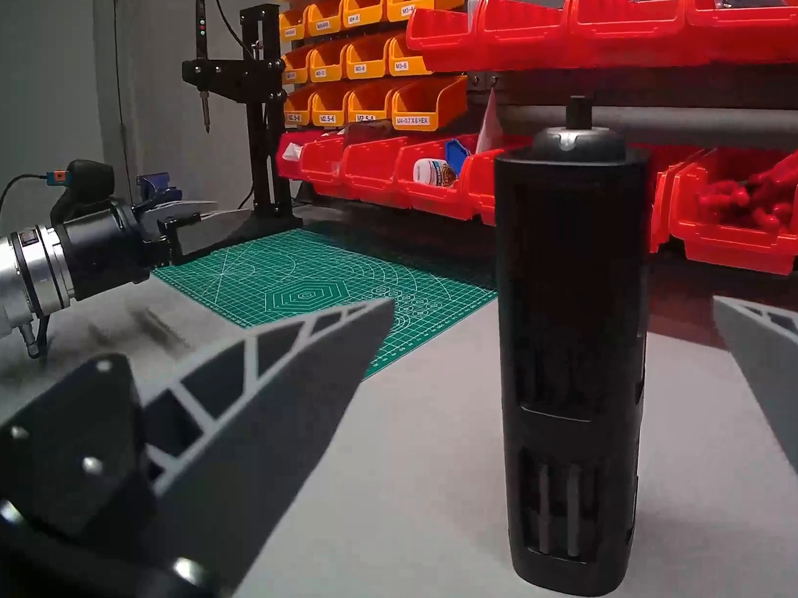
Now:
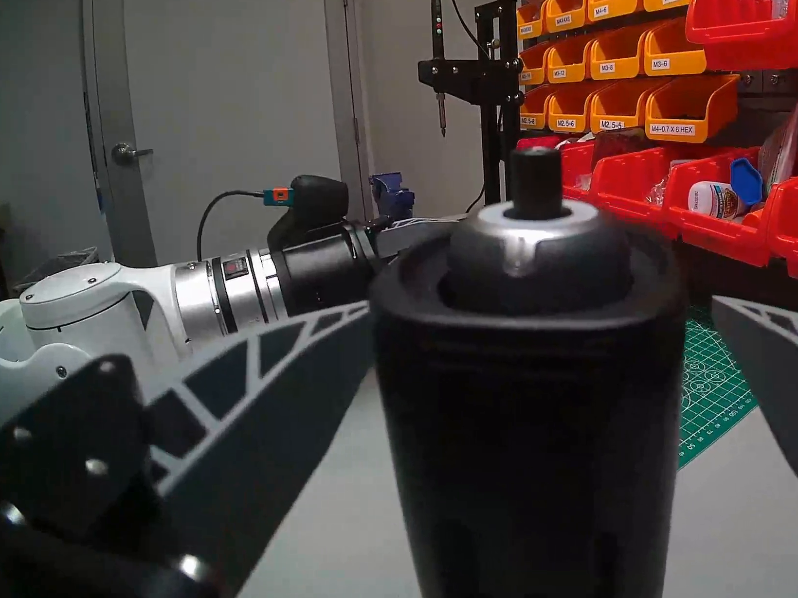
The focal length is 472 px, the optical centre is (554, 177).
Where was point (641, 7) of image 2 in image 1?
[385, 17]
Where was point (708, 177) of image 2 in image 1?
[429, 155]
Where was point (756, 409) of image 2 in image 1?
[460, 324]
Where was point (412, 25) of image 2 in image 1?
[183, 23]
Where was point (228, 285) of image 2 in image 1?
[25, 252]
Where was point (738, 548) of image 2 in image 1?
[422, 403]
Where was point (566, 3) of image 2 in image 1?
[326, 10]
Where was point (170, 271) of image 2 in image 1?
out of view
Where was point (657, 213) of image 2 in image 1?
[390, 186]
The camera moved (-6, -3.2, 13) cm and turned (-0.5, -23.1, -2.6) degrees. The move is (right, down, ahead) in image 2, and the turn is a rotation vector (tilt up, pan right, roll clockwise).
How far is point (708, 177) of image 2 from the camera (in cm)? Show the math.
Match in image 1: (429, 155)
Lens distortion: small
Corrected for the turn = (429, 155) rotated by (0.5, 23.1, 2.6) degrees = (624, 150)
Parallax in x = 624 - 708 = -84 px
Pixels from centre = 624 - 554 = 70 px
Depth = (focal length × move right - pixels from centre × move ahead) / parallax = (472 × (-6) - 70 × 13) / (-84) = (-2832 - 910) / (-84) = -3742 / (-84) = 44.5 cm
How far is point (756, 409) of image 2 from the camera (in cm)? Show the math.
Match in image 1: (460, 324)
Lens distortion: too large to triangulate
Depth ≈ 32.8 cm
